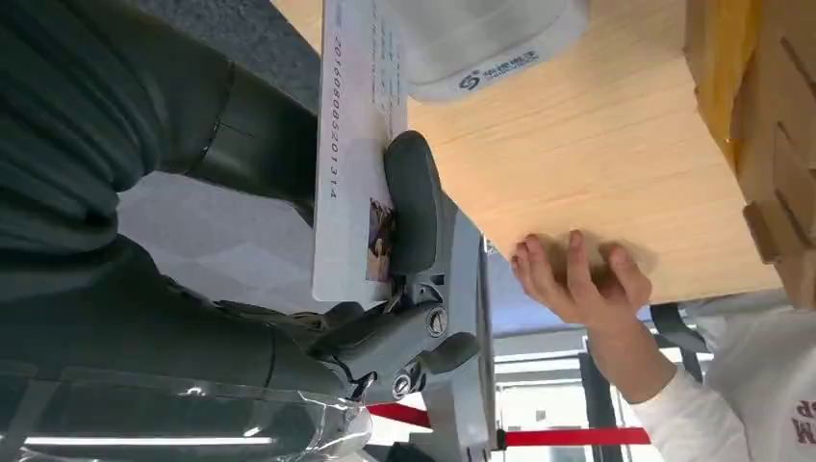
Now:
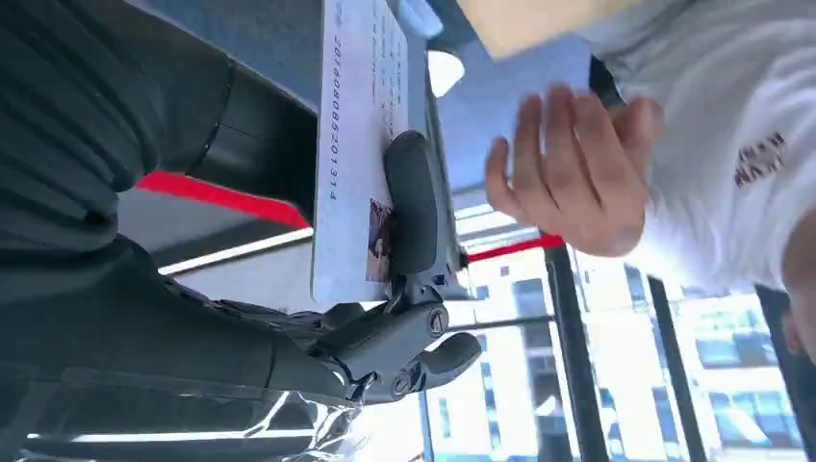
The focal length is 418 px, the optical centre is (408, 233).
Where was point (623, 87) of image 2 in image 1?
[691, 319]
